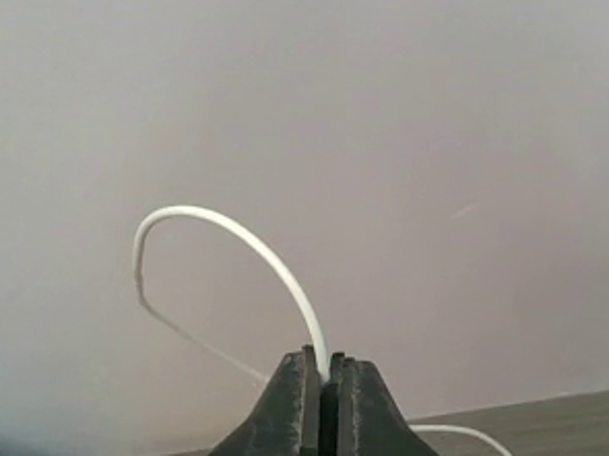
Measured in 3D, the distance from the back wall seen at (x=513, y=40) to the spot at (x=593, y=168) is 92 millimeters.
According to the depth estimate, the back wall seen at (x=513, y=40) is 346 millimeters from the camera.
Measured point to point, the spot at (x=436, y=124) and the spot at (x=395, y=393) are 245 millimeters apart.
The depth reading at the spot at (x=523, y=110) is 374 millimeters.
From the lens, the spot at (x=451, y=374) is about 544 millimeters away.
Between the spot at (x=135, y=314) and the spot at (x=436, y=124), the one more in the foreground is the spot at (x=436, y=124).
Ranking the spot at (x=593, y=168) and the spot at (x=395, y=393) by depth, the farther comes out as the spot at (x=395, y=393).
